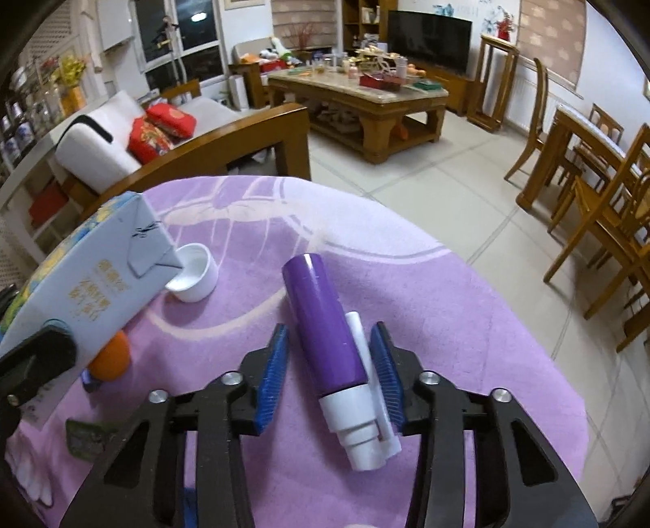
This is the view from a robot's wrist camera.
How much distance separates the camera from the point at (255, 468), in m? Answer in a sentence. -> Its depth is about 0.090 m.
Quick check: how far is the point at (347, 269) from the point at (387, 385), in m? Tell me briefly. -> Straight line: 0.076 m.
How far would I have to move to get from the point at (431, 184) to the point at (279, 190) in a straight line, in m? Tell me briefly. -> About 1.443 m, straight-line.
